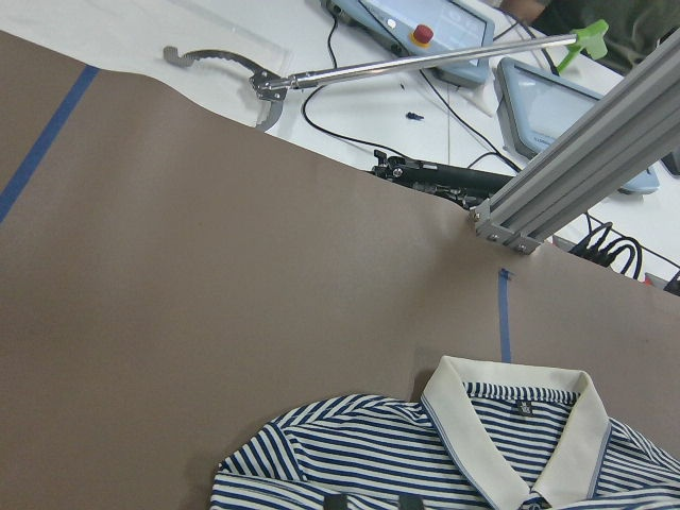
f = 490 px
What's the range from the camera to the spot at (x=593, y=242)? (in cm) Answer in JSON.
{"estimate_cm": 69.4}
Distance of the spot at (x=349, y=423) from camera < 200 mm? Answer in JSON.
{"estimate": false}
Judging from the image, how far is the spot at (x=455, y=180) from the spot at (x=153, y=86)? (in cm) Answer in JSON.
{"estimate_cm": 34.5}
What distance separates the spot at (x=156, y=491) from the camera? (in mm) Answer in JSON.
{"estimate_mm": 280}
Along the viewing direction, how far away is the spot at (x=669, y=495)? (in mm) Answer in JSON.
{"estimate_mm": 427}
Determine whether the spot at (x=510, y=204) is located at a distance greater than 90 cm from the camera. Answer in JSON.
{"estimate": false}
